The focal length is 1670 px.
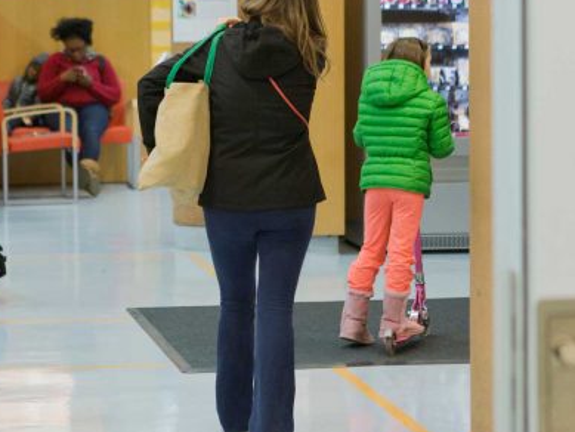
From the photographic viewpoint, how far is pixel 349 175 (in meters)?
10.1

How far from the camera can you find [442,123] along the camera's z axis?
672 centimetres

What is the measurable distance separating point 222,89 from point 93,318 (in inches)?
116

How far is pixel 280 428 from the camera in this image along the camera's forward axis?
5.17m

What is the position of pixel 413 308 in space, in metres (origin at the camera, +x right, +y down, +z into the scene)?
(0.53, 0.39, 7.21)

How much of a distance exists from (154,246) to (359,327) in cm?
351

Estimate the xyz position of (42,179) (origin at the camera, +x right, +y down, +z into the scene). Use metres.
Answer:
(-2.04, -0.30, 13.80)

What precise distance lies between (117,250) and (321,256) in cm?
127

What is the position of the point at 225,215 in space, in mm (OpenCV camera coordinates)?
(-188, -2, 5066)

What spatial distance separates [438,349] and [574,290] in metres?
5.51

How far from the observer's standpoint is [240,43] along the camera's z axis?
5102 millimetres

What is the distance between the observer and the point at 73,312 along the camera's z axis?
7982 mm

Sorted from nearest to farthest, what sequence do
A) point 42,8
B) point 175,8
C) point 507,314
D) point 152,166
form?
point 507,314, point 152,166, point 175,8, point 42,8

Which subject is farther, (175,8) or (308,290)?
(175,8)

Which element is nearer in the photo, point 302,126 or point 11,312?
point 302,126

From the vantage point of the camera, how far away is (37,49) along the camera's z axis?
44.8 feet

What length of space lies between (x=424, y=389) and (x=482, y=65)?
2119 mm

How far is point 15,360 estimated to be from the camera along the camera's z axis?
686cm

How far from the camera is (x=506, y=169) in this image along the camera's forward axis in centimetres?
157

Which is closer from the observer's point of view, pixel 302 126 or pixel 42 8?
pixel 302 126

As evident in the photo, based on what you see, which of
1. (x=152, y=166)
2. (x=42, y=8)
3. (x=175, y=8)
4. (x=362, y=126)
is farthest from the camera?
(x=42, y=8)

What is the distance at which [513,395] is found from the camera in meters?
1.57

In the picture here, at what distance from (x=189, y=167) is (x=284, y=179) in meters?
0.29
